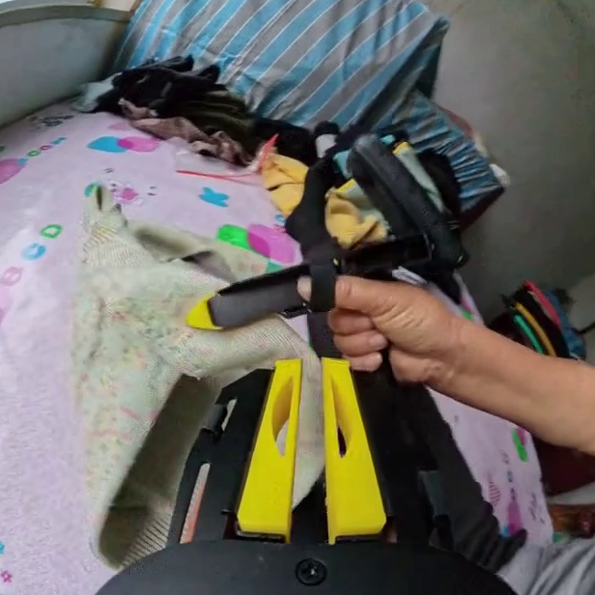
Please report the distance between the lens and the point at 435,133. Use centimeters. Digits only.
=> 124.8
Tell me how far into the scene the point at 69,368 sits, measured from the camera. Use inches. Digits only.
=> 10.1
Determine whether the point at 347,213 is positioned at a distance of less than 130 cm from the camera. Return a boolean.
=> True
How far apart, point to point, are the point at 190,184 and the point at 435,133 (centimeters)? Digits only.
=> 129.0
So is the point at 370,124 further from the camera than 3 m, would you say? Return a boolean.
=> False
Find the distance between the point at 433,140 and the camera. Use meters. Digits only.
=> 1.273
